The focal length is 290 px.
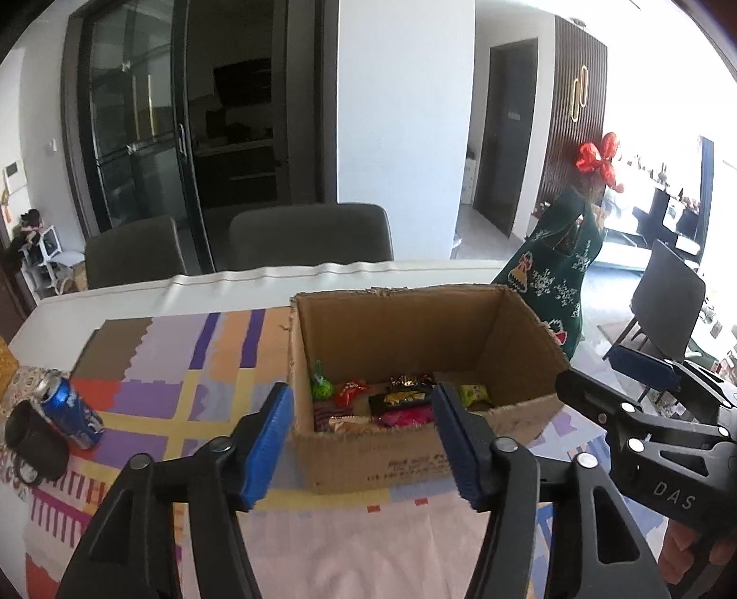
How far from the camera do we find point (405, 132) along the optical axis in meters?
1.15

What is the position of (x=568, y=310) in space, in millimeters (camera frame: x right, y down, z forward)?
(284, 12, 347)

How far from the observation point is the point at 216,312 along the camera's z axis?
0.49 meters

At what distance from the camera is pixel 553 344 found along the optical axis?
23.3cm

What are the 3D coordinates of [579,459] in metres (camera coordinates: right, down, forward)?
(0.068, 0.050, 0.065)

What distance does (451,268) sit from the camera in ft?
2.12

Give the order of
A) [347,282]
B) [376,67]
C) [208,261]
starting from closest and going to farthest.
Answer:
[347,282] < [376,67] < [208,261]

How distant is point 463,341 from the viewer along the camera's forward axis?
34.5 cm

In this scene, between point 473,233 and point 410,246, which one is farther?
point 473,233

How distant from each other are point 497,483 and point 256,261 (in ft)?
2.12

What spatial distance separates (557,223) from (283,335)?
0.45 metres

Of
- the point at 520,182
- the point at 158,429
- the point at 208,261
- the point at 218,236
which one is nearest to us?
the point at 158,429

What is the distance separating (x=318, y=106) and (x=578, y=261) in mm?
1192

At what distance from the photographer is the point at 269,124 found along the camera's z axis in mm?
2757

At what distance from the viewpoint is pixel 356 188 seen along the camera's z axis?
1280mm

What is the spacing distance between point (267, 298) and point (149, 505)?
1.648 feet

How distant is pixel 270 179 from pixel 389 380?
314.3cm

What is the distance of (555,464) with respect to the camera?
0.07 meters

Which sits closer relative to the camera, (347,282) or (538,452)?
(538,452)

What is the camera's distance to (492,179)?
10.614 feet

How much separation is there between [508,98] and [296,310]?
12.292 ft

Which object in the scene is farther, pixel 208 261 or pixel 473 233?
pixel 473 233

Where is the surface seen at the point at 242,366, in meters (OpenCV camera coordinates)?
(-0.184, 0.096, 0.393)
